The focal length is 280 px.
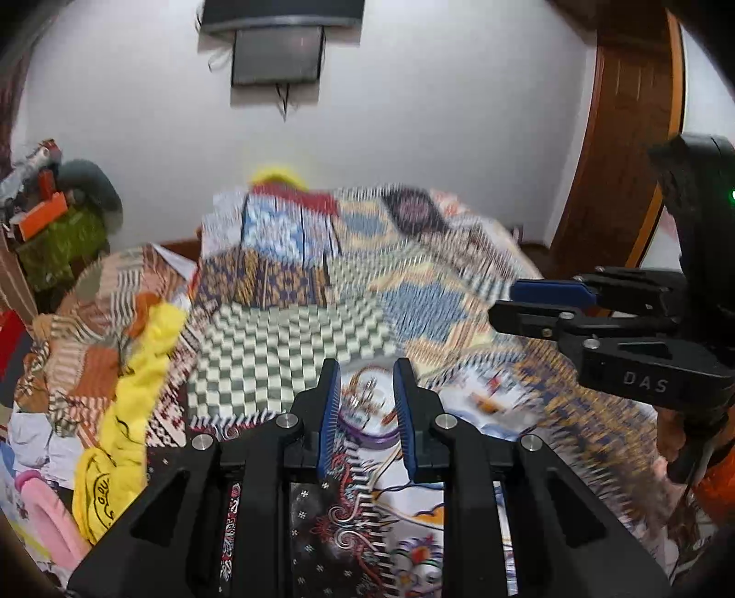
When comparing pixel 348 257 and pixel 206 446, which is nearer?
pixel 206 446

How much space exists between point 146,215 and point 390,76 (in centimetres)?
144.0

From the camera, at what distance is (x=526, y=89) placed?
3.925 feet

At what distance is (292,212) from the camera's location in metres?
0.610

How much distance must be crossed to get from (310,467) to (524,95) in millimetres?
1991

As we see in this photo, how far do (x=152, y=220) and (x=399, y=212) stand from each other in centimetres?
130.9

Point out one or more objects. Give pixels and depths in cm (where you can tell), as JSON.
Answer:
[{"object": "wooden door", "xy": [630, 138]}, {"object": "yellow cloth", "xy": [133, 400]}, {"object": "patchwork bedspread", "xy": [294, 331], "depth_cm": 36.9}]

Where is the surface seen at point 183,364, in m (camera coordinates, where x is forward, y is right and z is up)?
(0.307, -0.244, -0.090)

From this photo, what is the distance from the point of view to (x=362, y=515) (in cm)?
18.9

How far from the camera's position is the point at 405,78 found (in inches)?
42.70

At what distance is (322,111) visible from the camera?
111.4cm

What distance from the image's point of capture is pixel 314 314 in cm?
41.8

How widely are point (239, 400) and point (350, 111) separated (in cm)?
132.8

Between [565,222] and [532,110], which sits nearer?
[532,110]

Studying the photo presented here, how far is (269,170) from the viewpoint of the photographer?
1228 millimetres

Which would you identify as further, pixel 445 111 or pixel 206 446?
pixel 445 111

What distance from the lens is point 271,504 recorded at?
0.049m

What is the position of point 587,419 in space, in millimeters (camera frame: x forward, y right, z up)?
(229, 253, -142)
